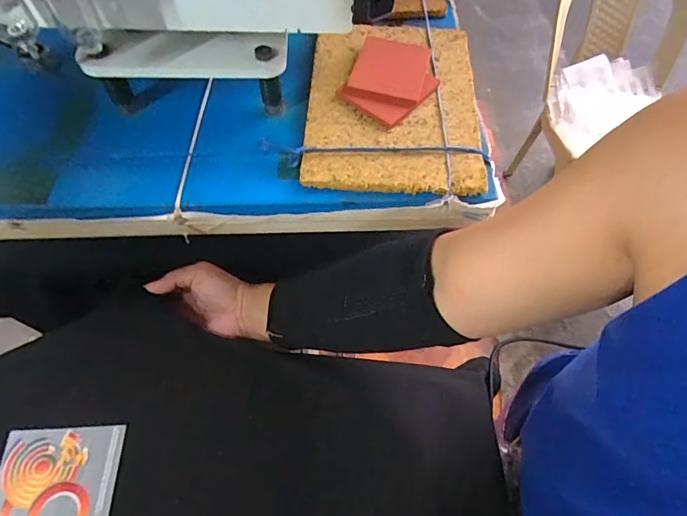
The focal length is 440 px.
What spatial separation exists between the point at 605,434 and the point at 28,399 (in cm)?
52.4

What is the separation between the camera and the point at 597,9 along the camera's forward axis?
4.260ft

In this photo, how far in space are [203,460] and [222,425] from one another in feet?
0.12

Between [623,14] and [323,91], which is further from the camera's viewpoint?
[623,14]

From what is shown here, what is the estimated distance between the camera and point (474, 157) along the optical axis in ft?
1.49

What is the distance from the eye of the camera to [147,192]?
1.469 ft

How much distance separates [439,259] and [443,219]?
0.13 m

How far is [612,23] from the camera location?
1.32 metres

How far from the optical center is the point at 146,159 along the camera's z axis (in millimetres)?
461

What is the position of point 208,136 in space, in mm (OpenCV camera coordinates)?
(-136, -124, 467)

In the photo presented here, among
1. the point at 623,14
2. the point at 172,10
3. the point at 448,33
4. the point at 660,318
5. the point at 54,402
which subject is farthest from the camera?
the point at 623,14

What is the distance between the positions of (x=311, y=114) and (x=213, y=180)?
12.7 centimetres

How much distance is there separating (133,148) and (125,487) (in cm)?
32.6

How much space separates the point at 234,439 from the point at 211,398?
4.9cm

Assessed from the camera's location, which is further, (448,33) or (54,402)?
(448,33)

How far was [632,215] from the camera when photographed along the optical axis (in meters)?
0.21

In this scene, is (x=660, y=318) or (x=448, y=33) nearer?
(x=660, y=318)

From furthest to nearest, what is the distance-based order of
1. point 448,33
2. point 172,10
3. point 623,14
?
1. point 623,14
2. point 448,33
3. point 172,10

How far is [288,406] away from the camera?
19.53 inches

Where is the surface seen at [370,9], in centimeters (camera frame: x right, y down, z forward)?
(2.7, -23.3, 41.6)

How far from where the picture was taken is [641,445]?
0.24m

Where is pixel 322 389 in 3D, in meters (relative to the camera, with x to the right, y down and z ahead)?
(-0.022, 0.148, 0.505)

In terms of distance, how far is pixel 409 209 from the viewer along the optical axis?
44.8cm
